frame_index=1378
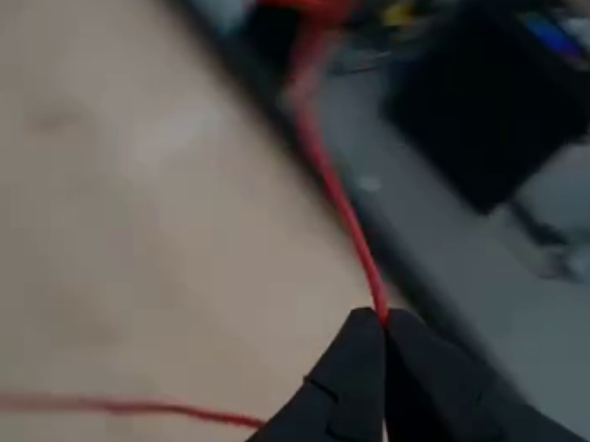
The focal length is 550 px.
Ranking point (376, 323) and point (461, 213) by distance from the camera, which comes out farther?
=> point (461, 213)
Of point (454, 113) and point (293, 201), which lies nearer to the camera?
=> point (293, 201)
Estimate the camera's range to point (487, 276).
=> about 188 cm
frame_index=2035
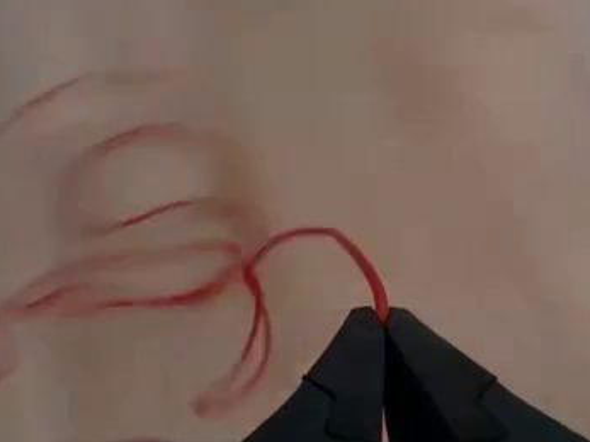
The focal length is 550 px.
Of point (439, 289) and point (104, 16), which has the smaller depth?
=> point (439, 289)
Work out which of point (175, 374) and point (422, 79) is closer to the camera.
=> point (175, 374)
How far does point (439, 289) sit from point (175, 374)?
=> about 11 cm
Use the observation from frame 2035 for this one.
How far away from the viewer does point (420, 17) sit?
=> about 29 cm
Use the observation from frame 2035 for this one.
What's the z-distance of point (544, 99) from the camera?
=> about 26 cm
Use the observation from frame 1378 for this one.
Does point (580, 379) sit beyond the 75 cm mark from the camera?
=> yes
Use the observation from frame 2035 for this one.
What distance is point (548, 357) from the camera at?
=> about 21 cm
